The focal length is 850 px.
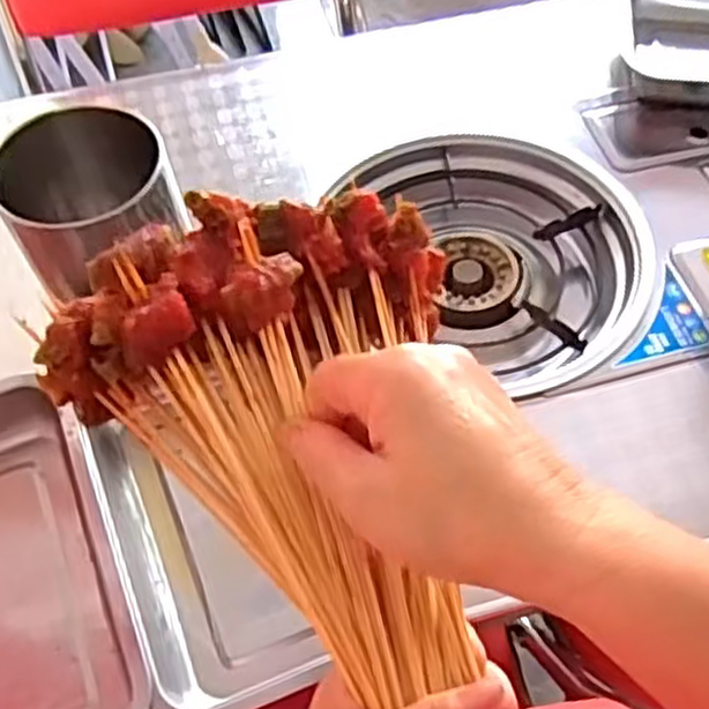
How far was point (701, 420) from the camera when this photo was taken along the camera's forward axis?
70.6 centimetres

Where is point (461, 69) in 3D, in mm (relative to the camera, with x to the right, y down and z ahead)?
(124, -314, 989)

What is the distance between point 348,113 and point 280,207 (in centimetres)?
63.5

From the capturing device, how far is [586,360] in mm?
762

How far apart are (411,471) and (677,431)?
500 millimetres

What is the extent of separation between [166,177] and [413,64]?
416 mm

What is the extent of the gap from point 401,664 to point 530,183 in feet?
2.205

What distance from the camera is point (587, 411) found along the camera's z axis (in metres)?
0.707

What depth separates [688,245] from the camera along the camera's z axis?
80.4cm

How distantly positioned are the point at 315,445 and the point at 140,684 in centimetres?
33.5

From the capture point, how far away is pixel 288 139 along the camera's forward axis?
92.8cm

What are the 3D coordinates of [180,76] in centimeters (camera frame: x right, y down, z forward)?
(-18.6, -30.1, 100.4)

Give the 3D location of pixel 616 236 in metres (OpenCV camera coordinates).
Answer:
(0.263, -0.115, 0.846)

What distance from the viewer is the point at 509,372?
0.857 meters

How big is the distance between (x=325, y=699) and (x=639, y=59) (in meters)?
0.850

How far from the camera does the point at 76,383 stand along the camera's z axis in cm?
34.8

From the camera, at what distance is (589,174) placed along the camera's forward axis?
877 millimetres

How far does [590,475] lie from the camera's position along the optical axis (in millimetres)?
688
